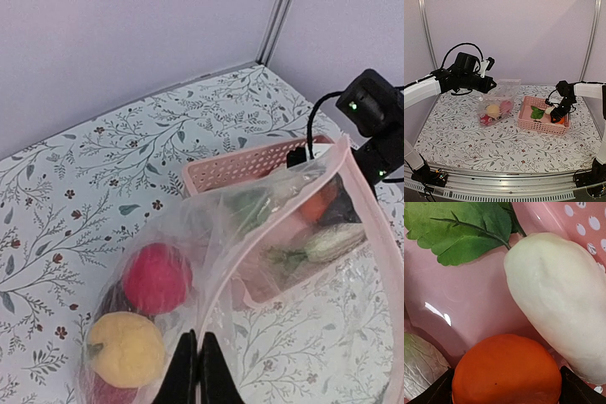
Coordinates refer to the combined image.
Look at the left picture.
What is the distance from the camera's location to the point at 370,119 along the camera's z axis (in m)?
0.30

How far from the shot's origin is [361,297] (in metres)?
0.41

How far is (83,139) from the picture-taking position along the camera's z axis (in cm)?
48.2

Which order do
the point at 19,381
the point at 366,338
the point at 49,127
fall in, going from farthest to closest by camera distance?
1. the point at 49,127
2. the point at 366,338
3. the point at 19,381

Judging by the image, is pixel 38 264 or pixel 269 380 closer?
pixel 269 380

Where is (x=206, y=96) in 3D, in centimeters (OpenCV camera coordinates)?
(1.1, -23.3, 60.6)

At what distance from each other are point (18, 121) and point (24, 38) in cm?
15.3

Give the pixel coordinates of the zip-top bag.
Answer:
(183, 210)

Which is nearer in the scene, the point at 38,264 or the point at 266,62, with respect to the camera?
the point at 38,264

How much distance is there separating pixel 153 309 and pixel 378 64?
0.67 m

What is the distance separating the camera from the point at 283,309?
1.271ft

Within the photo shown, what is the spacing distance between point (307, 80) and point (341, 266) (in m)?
0.52

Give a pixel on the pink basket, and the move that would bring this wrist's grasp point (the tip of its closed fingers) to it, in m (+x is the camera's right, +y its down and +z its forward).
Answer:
(241, 164), offset (0.063, -0.108, 0.340)

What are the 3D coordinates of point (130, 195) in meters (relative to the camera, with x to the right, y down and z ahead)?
(-0.113, -0.010, 0.442)

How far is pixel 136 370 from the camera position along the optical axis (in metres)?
0.21

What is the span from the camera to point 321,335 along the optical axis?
37.3 cm

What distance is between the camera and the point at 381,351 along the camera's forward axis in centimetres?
36.8

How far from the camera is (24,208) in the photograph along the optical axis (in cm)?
39.4

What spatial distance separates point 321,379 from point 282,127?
49.3cm
